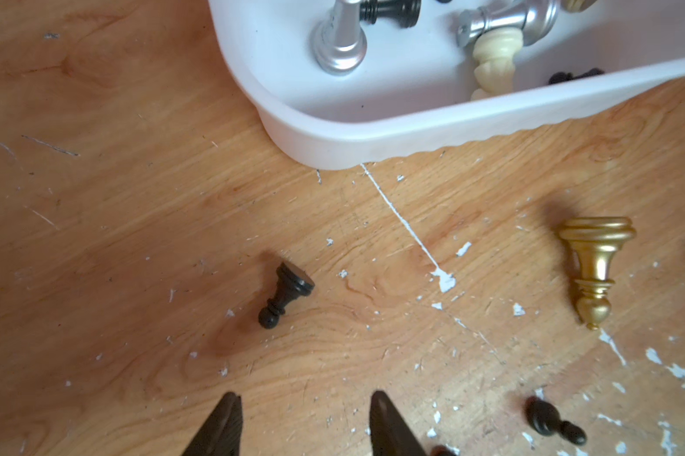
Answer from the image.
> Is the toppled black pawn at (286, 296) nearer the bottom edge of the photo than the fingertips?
No.
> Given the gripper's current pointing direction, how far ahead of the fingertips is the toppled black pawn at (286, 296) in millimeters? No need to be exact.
The toppled black pawn at (286, 296) is 57 mm ahead.
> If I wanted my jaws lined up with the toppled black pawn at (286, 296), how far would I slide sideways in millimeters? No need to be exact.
Probably 9 mm left.
